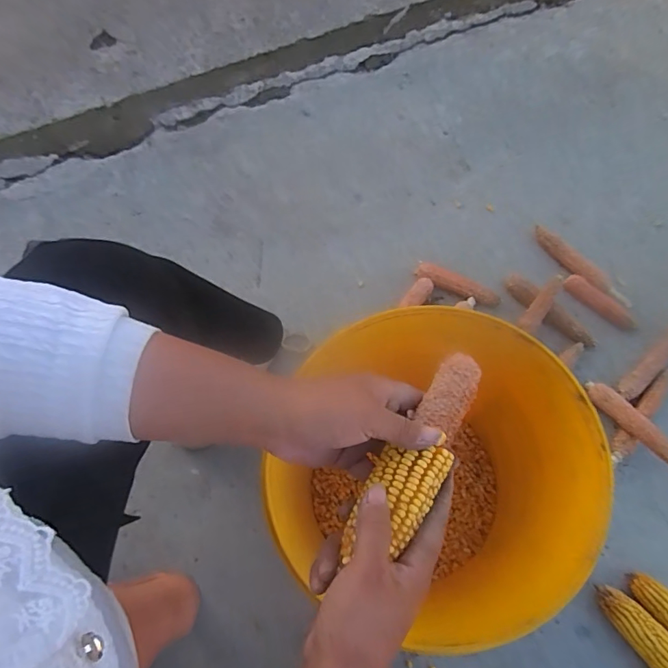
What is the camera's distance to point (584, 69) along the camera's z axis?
98.8cm

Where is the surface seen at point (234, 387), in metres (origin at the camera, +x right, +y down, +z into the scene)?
(-0.064, 0.036, 0.306)

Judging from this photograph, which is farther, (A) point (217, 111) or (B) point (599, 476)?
(A) point (217, 111)

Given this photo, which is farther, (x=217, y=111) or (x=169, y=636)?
(x=217, y=111)

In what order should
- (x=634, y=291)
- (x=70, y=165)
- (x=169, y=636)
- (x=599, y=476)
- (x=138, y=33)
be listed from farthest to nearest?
1. (x=138, y=33)
2. (x=70, y=165)
3. (x=634, y=291)
4. (x=169, y=636)
5. (x=599, y=476)

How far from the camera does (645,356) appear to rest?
0.757 metres

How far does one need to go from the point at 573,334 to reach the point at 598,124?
43.7 centimetres

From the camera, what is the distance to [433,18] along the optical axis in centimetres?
103.4

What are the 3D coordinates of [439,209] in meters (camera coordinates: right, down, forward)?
(0.190, -0.216, 0.888)

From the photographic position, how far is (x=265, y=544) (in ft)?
2.290

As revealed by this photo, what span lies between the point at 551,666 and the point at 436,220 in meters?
0.728

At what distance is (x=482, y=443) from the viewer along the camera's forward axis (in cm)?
66.8

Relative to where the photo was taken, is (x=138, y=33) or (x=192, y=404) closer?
(x=192, y=404)

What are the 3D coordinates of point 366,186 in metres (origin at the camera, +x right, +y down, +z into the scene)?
(0.060, -0.260, 0.910)

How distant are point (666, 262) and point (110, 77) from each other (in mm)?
1089

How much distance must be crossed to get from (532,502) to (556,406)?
0.451ft

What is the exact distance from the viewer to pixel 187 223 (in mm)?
904

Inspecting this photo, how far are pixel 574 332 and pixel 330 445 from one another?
0.611 m

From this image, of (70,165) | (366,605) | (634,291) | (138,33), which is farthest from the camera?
(138,33)

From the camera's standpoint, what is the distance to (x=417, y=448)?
308 millimetres

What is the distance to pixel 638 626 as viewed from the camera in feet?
1.922

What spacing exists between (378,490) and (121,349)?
181mm

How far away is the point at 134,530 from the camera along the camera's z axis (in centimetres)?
68.6
